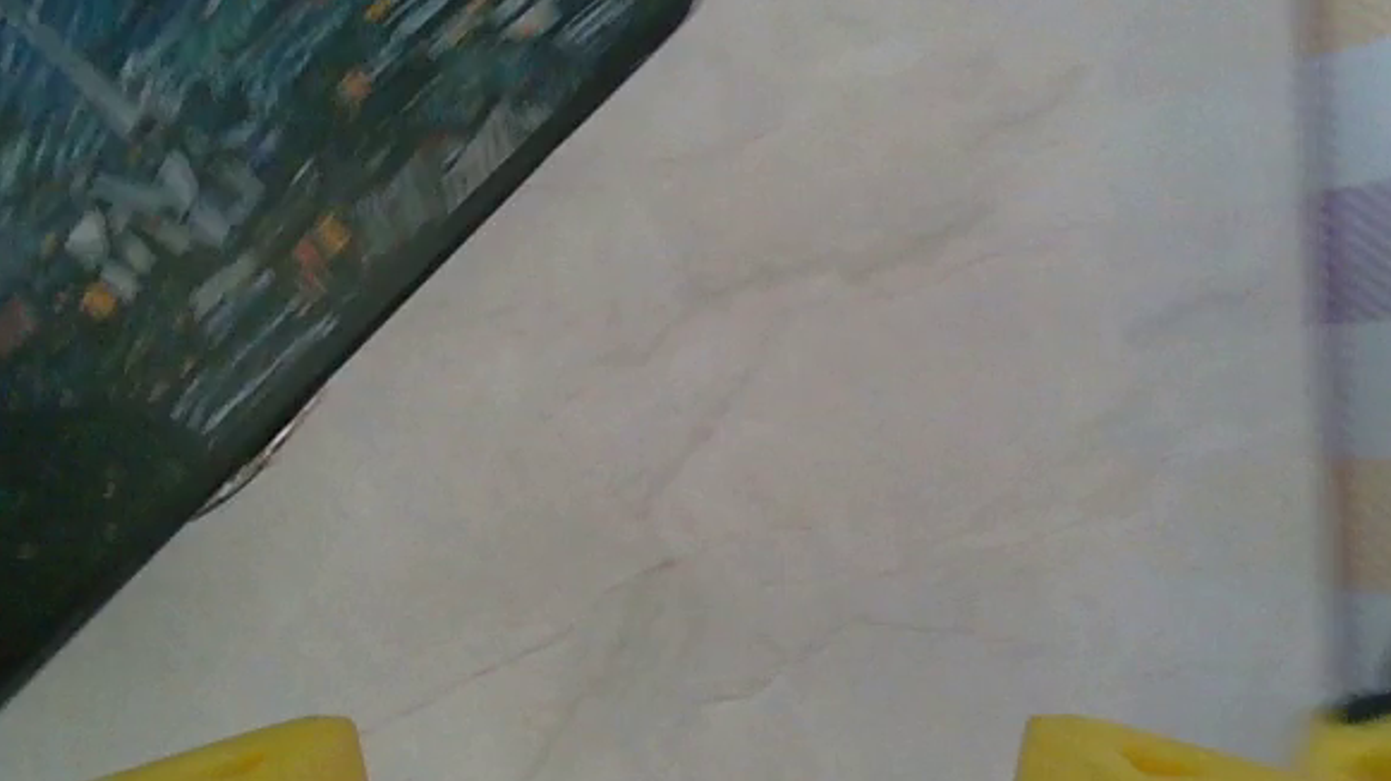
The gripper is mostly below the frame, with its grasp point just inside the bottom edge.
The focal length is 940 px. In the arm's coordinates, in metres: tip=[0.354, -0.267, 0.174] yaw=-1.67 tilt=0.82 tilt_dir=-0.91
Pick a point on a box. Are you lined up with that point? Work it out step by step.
Box: pixel (219, 142)
Going straight down, the gripper lands at: (277, 606)
Error right in the image: about -0.032 m
Error up in the image: about 0.075 m
Image right, in the arm's axes = (cos(yaw), sin(yaw)) = (cos(-1.67), sin(-1.67)) = (-0.099, -0.995)
Image up, in the arm's axes = (-sin(yaw), cos(yaw)) = (0.995, -0.099)
Move = error right * image right + error up * image up = -0.032 * (-0.099, -0.995) + 0.075 * (0.995, -0.099) = (0.078, 0.024) m
New position = tip + move = (0.354, -0.267) + (0.078, 0.024) = (0.432, -0.243) m
Length of the move = sqrt(0.078^2 + 0.024^2) = 0.082 m
Lined up (within 0.02 m)? 0.082 >= 0.02, so no
